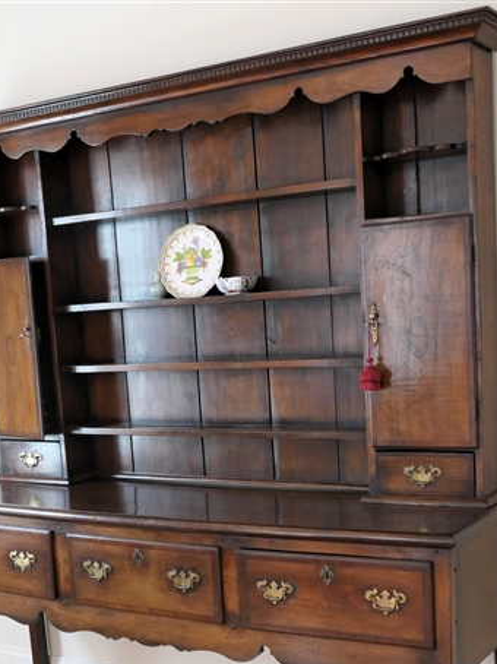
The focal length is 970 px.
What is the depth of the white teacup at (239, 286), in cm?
282.2
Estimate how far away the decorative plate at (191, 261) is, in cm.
296.9
